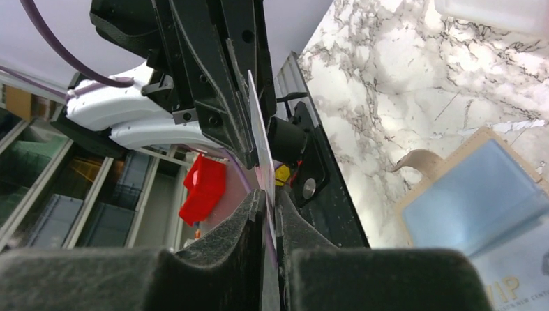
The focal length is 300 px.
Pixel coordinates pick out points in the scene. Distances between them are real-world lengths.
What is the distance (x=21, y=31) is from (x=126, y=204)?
1.929 metres

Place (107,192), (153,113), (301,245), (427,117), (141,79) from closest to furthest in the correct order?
(301,245), (427,117), (141,79), (153,113), (107,192)

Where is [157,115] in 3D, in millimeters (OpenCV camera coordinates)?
(-151, -52, 393)

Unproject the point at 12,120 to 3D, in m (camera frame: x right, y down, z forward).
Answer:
(-2.029, -0.268, 2.367)

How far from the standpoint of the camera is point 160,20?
0.639 feet

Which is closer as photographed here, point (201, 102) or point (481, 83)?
point (201, 102)

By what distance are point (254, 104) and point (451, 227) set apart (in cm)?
17.3

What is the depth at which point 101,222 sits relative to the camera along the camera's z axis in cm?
216.7

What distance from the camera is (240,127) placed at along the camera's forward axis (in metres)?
0.164

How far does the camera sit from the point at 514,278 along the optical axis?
174mm

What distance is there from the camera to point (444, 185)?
0.237 meters

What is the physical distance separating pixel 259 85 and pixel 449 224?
17.3cm

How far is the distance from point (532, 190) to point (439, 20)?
0.661 feet

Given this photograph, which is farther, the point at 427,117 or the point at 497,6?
the point at 427,117

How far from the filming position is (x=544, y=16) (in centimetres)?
17.7

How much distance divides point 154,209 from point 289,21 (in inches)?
84.61

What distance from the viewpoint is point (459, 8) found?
245 millimetres

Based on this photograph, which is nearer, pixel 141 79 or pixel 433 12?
pixel 433 12

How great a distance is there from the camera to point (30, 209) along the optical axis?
2082mm

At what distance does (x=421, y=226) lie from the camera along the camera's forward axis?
0.242 m

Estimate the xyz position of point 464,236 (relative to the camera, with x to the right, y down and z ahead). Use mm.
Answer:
(135, 57, 209)

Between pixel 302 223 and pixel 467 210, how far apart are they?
0.176 meters

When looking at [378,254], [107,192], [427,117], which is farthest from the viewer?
[107,192]
